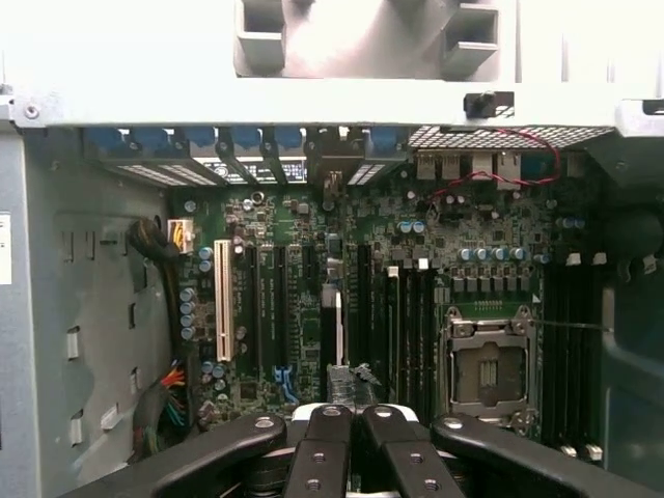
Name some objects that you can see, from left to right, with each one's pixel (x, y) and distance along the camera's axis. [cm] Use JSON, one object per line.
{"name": "black cable bundle", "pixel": [143, 234], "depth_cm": 23.2}
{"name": "black cable bundle", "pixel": [146, 417], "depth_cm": 23.4}
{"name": "metal expansion slot cover", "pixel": [222, 248], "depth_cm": 28.6}
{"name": "black RAM slot", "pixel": [253, 339], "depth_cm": 29.5}
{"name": "black RAM slot", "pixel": [280, 283], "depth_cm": 29.7}
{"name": "blue cable", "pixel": [281, 375], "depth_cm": 29.3}
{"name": "black RAM slot", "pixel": [362, 332], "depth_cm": 30.3}
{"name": "black RAM slot", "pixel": [381, 363], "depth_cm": 30.4}
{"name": "black RAM slot", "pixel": [392, 301], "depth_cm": 28.7}
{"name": "black RAM slot", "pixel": [404, 291], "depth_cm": 30.0}
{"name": "black RAM slot", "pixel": [414, 366], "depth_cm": 30.6}
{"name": "black RAM slot", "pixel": [429, 342], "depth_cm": 30.5}
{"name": "green computer motherboard", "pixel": [441, 296], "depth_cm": 30.7}
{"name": "black RAM slot", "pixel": [552, 273], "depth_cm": 31.0}
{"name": "black RAM slot", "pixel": [561, 333], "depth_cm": 31.3}
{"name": "black RAM slot", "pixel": [591, 340], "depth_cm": 31.5}

